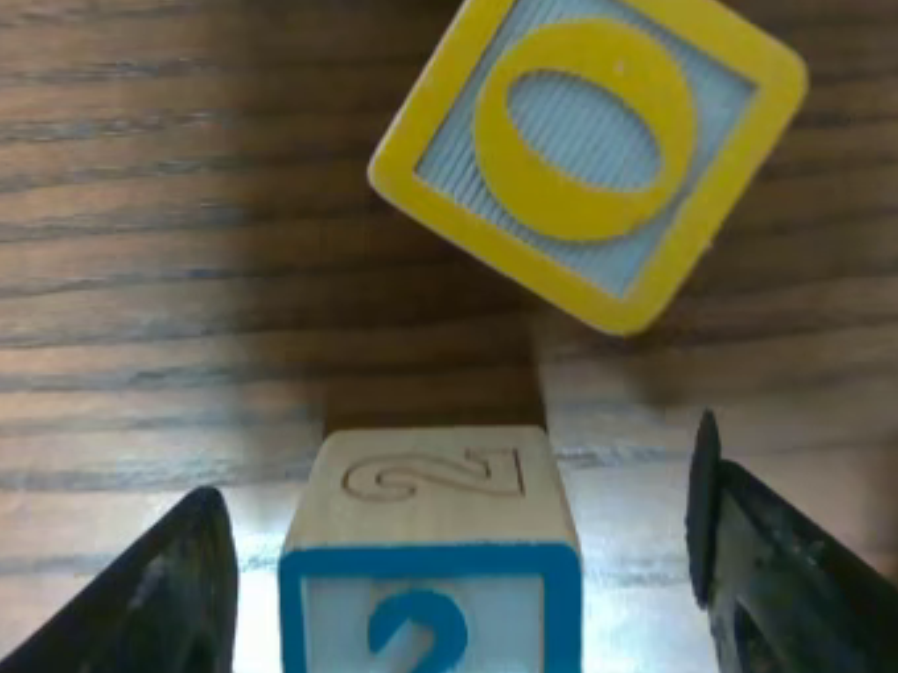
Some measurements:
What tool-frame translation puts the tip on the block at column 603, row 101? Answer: Right 0.014 m, up 0.051 m, forward 0.001 m.
